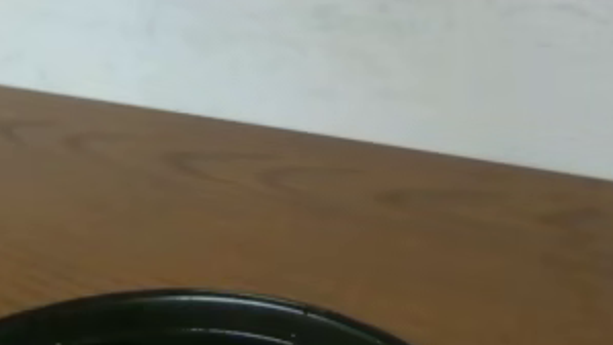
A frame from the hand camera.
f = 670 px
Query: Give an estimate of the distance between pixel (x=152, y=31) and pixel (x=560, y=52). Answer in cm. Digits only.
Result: 37.3
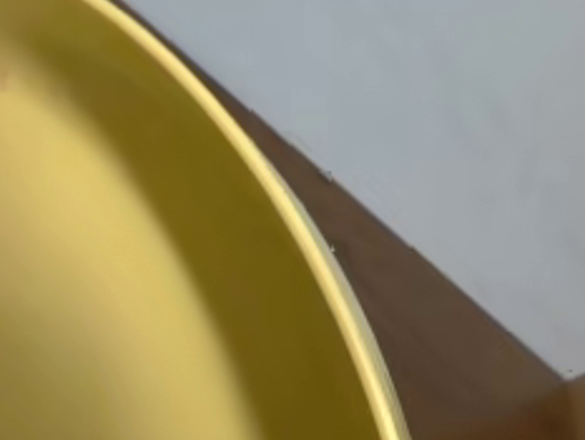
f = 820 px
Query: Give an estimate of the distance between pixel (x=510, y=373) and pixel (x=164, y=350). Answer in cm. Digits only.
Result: 75.5
